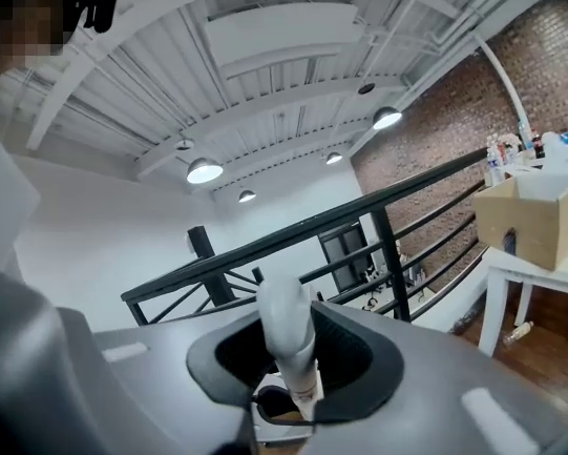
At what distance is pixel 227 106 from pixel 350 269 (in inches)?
266.82

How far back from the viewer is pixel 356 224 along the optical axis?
621.6 centimetres

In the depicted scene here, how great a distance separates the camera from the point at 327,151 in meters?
5.727

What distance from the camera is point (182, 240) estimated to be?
331.7 cm

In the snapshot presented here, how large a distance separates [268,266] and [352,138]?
597.6 cm

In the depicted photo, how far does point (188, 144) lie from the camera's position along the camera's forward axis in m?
1.849

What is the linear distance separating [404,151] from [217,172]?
429.2cm

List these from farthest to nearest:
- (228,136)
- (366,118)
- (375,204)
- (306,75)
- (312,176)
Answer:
(312,176), (366,118), (228,136), (306,75), (375,204)

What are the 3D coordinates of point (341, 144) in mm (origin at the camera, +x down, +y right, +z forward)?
(-3379, 2298, 5691)

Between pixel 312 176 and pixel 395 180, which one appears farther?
pixel 312 176

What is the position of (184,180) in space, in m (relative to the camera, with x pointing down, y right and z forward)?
(-1.277, -2.777, 3.958)

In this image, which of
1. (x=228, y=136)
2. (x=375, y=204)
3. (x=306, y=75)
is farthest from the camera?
(x=228, y=136)

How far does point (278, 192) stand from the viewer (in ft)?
19.358

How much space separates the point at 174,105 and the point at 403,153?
4.871 m

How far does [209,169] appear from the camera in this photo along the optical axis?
1.995m

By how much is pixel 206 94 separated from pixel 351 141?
5.583 metres

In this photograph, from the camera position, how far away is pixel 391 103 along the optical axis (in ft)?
9.154

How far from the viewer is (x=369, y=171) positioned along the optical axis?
5.069 meters

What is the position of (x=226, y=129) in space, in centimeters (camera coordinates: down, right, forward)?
(-156.6, -96.2, 226.8)

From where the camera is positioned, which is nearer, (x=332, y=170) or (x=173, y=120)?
(x=173, y=120)

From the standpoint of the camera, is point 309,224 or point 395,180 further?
point 395,180

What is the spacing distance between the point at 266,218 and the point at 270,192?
964 mm

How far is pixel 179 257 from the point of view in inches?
118.92
